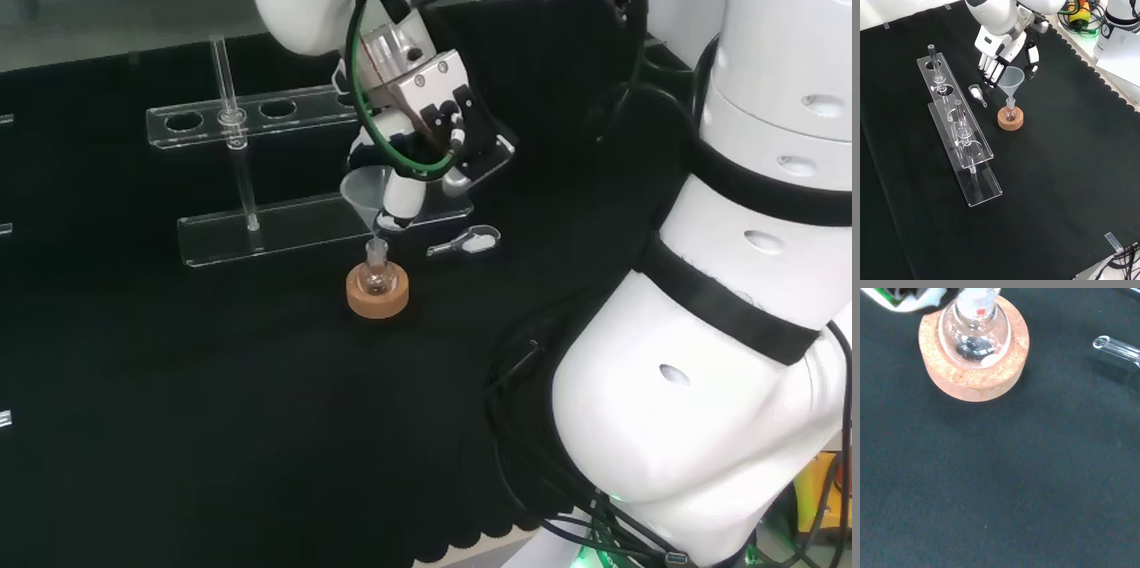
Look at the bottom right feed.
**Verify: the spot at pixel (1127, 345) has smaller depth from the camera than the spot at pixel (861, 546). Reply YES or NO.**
NO

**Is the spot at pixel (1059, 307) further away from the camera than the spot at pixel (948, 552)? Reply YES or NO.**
YES

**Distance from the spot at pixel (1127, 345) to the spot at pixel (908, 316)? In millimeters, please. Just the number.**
175

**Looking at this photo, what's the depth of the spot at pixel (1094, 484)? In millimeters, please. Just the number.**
265

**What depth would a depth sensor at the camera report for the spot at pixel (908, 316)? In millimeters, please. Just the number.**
287

